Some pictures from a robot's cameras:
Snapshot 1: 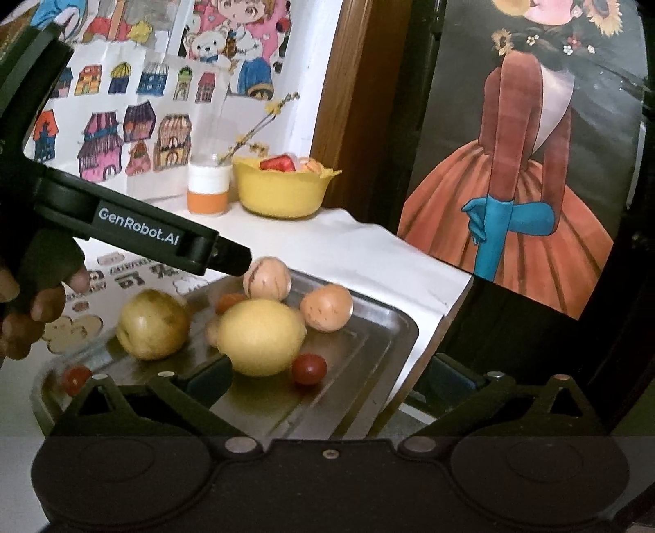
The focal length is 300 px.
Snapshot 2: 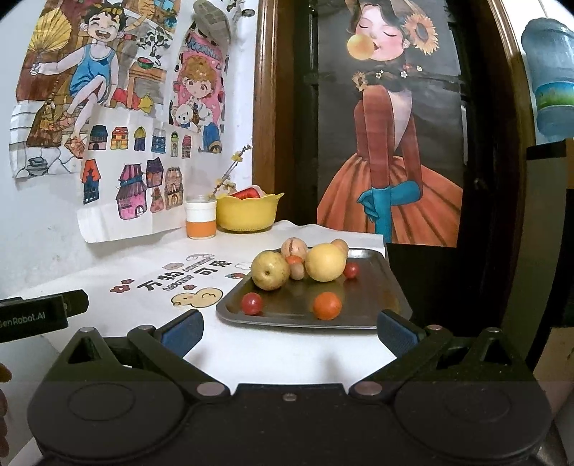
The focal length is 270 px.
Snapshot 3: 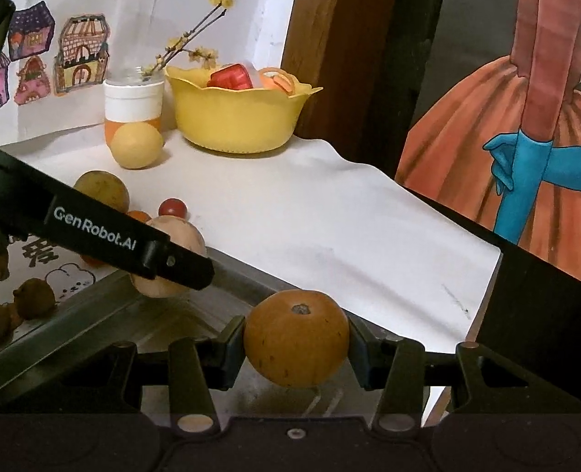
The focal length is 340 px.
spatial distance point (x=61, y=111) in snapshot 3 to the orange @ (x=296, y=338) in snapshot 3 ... 0.423 metres.
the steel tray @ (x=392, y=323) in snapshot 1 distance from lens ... 0.306 metres.
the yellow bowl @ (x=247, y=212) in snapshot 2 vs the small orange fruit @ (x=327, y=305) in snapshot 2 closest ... The small orange fruit.
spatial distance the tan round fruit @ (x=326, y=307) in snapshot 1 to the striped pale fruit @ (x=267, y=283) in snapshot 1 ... 0.069 metres.
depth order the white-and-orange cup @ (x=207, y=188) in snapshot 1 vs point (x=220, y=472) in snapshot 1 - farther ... The white-and-orange cup @ (x=207, y=188) in snapshot 1.
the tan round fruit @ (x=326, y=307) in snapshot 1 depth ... 0.263 metres.
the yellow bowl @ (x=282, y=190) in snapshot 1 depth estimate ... 0.514 metres.
